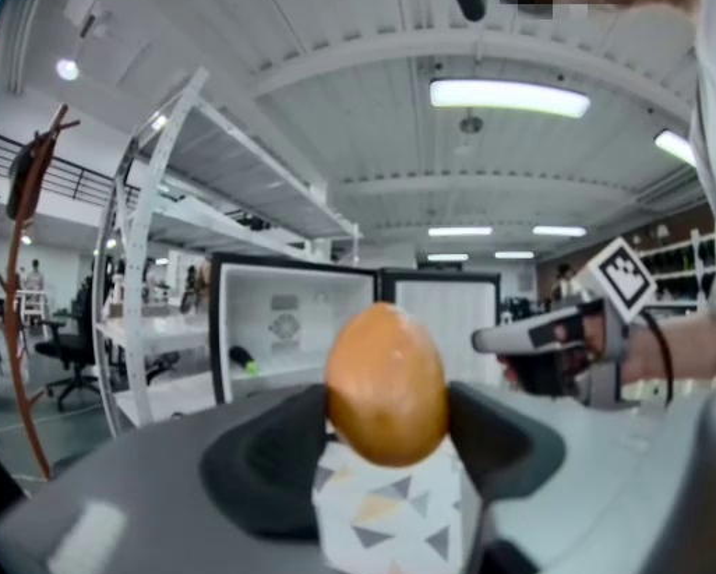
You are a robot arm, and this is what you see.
Report the depth value at the orange seen at (384, 384). Reply in plain English.
Answer:
Its depth is about 8.5 centimeters.
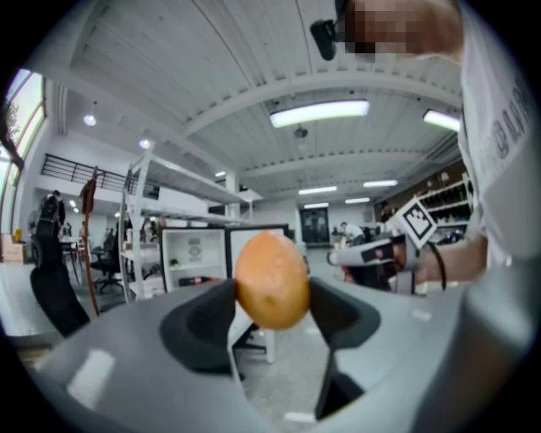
Report the depth value at the orange seen at (271, 280). Reply in plain English.
Answer:
Its depth is about 8.3 centimeters.
